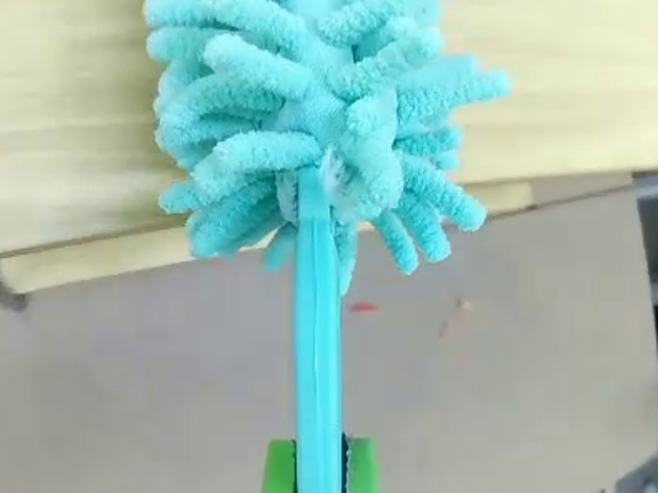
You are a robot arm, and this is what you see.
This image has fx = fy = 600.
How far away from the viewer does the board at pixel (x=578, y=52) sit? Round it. 0.27 m.
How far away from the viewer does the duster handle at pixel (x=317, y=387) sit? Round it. 0.12 m.
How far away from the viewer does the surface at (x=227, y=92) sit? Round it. 0.13 m.
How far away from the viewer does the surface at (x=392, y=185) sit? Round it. 0.12 m.
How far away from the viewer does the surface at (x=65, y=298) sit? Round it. 0.46 m.
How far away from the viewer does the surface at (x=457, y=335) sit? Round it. 0.63 m.
